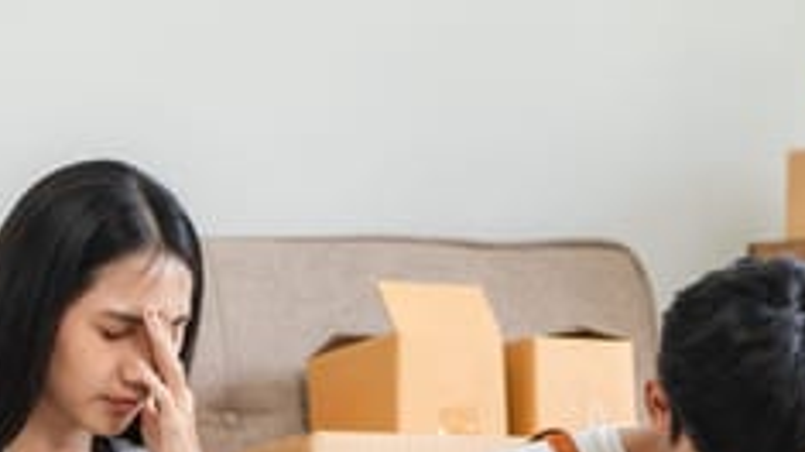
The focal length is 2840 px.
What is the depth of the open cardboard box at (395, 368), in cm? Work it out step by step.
Edges: (306, 365), (506, 366)
Real size ≈ 21.2 cm
Apparent size = √((506 − 306)² + (366 − 365)²) = 200 px
Distance from the camera = focal length × real size / apparent size = 2840 × 21.2 / 200 = 301.0 cm
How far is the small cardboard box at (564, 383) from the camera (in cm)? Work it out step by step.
Edges: (506, 385), (638, 386)
Real size ≈ 14.2 cm
Apparent size = √((638 − 506)² + (386 − 385)²) = 132 px
Distance from the camera = focal length × real size / apparent size = 2840 × 14.2 / 132 = 305.5 cm
